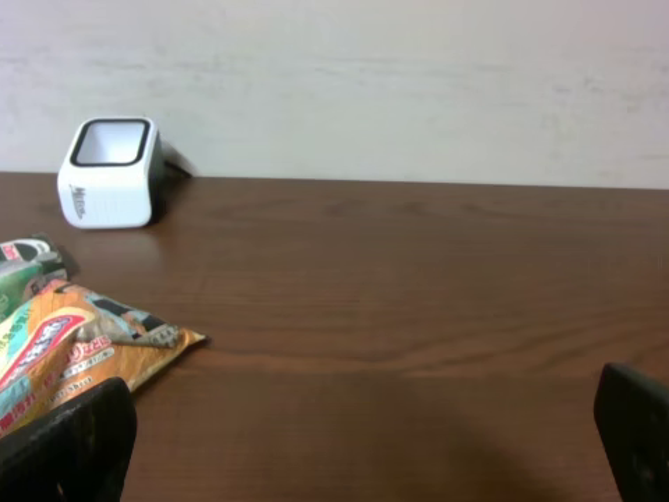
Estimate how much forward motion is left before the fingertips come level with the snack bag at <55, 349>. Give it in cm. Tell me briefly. Roughly 14.6 cm.
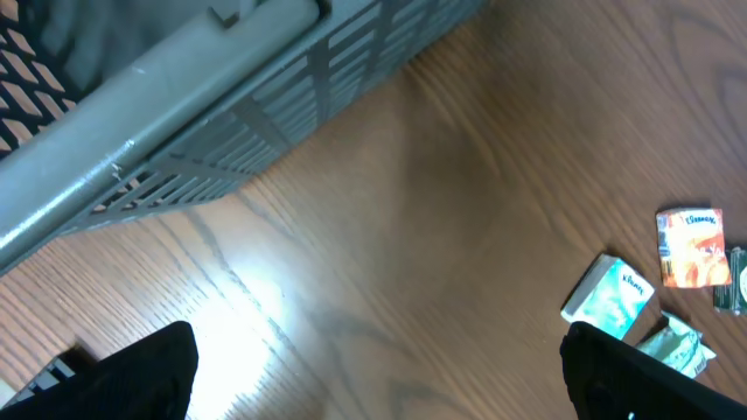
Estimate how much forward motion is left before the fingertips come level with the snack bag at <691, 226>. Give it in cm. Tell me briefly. Roughly 24.2 cm.
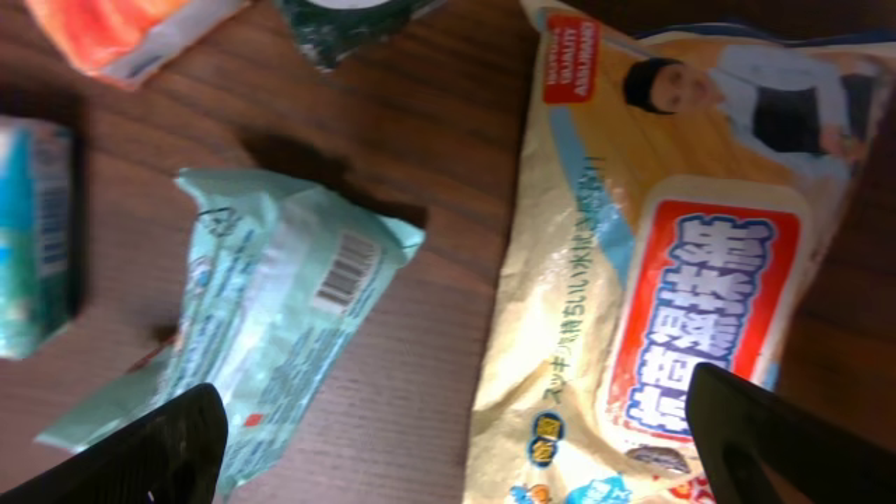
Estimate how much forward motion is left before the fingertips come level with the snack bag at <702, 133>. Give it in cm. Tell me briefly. Roughly 6.6 cm.
